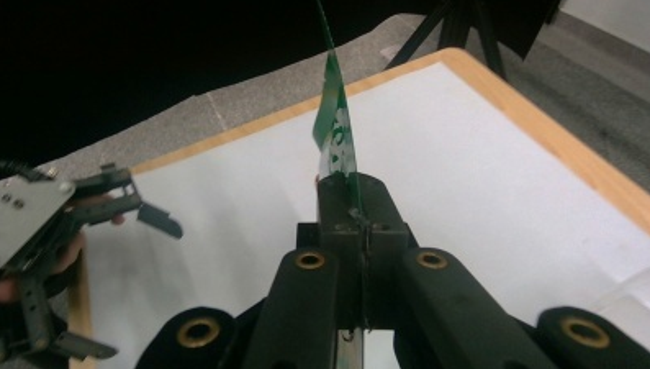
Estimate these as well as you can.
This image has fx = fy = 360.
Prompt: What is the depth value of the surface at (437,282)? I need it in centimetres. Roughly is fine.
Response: Around 7 centimetres.

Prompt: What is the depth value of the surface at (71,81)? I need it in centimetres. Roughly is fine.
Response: Around 96 centimetres.

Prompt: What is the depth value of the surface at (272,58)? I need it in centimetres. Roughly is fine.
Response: Around 127 centimetres.

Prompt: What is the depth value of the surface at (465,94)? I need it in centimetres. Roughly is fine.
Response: Around 46 centimetres.

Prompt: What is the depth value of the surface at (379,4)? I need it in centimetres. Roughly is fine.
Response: Around 134 centimetres.

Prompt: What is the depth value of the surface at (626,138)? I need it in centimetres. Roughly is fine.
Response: Around 119 centimetres.

